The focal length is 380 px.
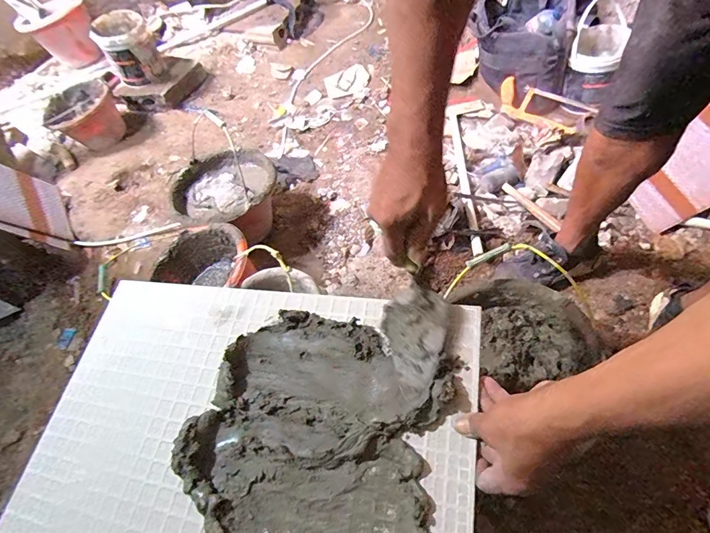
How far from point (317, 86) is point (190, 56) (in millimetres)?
606

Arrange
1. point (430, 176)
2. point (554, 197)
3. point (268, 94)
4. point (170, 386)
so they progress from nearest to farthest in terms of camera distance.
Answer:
point (430, 176), point (170, 386), point (554, 197), point (268, 94)

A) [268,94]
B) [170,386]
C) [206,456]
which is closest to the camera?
[206,456]

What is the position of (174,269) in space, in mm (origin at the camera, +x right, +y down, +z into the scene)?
(-477, 8, 997)

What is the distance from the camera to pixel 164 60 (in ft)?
5.191

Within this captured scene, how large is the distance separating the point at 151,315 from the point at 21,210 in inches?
34.65

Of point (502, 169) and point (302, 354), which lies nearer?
point (302, 354)

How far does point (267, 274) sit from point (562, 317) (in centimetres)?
58.3

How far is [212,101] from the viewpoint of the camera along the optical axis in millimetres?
1570

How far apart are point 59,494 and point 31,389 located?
851 mm

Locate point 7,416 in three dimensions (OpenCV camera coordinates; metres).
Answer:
(-1.032, 0.445, 1.117)

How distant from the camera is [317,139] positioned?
1404 mm

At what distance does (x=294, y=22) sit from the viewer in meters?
1.759

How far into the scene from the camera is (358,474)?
42.7 centimetres

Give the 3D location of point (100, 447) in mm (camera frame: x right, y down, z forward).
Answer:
(-355, 252, 525)

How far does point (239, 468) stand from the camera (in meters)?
0.459

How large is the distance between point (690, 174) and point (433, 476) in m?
1.135

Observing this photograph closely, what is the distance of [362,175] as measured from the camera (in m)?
1.263

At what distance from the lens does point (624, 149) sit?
61.5 cm

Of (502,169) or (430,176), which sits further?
(502,169)

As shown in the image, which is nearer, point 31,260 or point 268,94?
point 31,260

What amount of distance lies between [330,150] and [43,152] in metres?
1.230

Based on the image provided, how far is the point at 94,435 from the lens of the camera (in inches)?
21.09
